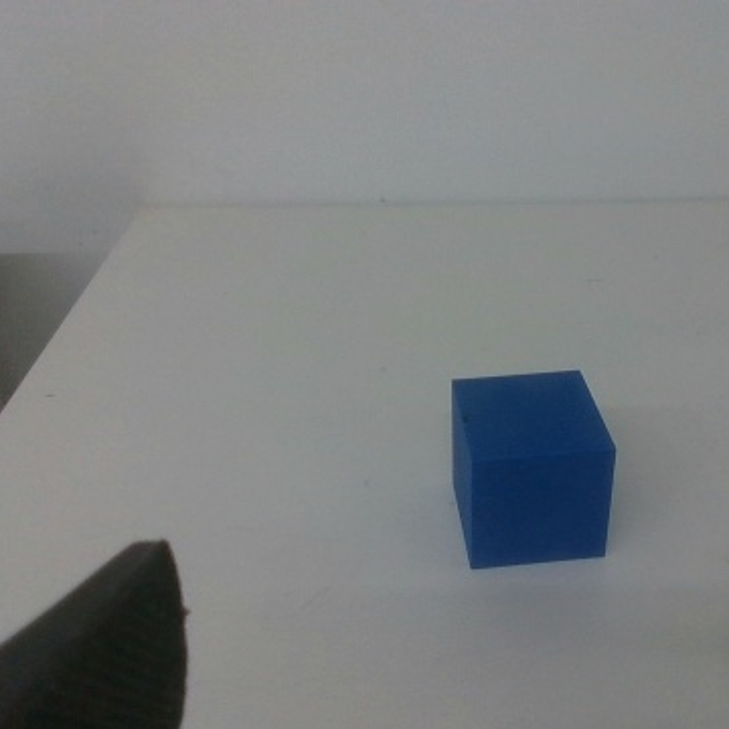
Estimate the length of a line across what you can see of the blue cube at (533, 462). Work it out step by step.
Actual size ~ 6.9 cm
Opposite edges: (526, 375), (542, 561)
Size in the image = sqrt((542 - 526)**2 + (561 - 375)**2) = 187 px
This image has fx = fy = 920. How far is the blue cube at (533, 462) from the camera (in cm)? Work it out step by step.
Distance = focal length * actual size / size in the image = 920 * 6.9 / 187 = 33.9 cm
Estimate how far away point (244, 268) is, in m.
0.563
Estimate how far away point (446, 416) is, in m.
0.423
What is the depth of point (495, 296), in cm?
52.5
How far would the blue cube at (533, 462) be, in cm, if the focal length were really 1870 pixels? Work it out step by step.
Distance = focal length * actual size / size in the image = 1870 * 6.9 / 187 = 69.0 cm
